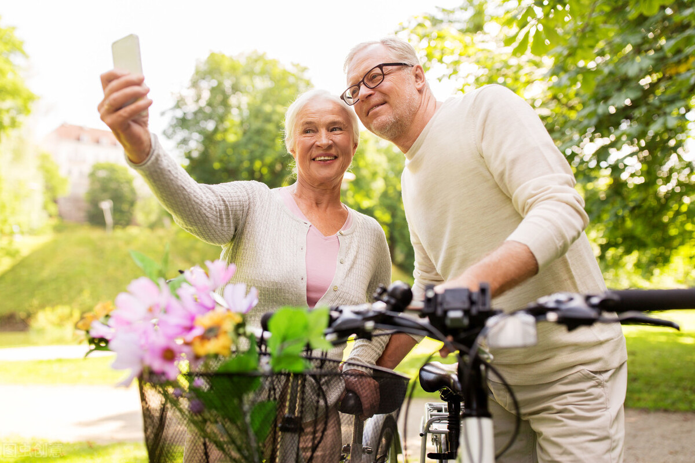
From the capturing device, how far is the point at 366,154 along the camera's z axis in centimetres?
2122

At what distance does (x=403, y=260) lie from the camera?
32.6m

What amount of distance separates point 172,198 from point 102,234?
26779 mm

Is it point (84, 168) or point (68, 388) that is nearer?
point (68, 388)

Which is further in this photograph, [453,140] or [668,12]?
[668,12]

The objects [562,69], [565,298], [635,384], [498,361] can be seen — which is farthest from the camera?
[635,384]

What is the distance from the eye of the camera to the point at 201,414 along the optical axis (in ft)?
3.80

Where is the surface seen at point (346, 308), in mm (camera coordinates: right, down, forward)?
(-2, 175, 1233)

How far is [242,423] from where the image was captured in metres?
1.13

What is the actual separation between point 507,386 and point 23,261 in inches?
1093

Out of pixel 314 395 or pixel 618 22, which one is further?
pixel 618 22

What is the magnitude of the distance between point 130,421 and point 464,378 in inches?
296

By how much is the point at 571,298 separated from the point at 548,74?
5821 mm

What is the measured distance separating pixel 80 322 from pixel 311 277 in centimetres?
115

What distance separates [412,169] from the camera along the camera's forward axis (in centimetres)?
228

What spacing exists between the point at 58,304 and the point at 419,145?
77.5 ft

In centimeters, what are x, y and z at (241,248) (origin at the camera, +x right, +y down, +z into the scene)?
(-44, 7, 228)

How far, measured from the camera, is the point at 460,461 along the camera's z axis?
124 cm

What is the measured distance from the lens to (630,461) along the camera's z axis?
568cm

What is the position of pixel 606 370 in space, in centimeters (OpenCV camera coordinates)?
(87, 47, 184)

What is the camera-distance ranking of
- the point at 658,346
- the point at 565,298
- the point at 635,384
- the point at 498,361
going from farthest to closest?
the point at 658,346
the point at 635,384
the point at 498,361
the point at 565,298

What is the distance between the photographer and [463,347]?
3.90 ft

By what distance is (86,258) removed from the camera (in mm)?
24312
